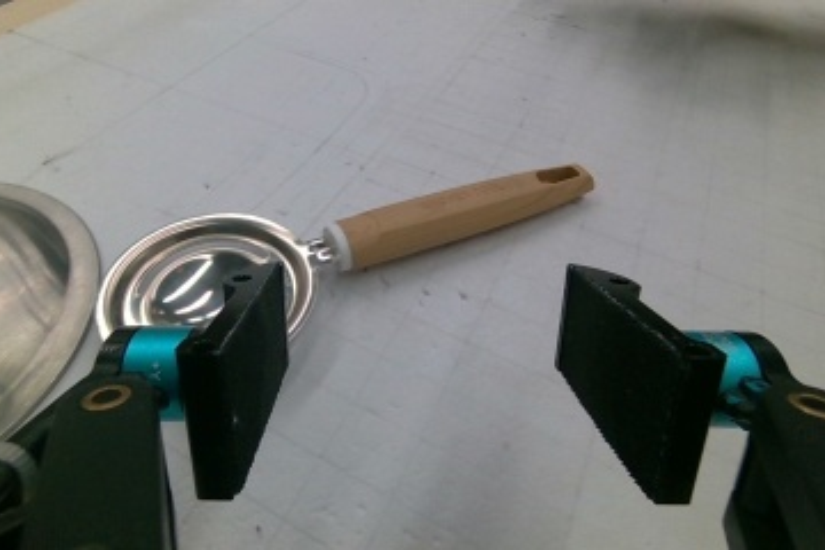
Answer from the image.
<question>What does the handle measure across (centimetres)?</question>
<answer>Close to 1.9 centimeters.</answer>
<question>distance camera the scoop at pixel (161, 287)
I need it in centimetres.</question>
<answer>The camera is 17.7 centimeters from the scoop at pixel (161, 287).</answer>
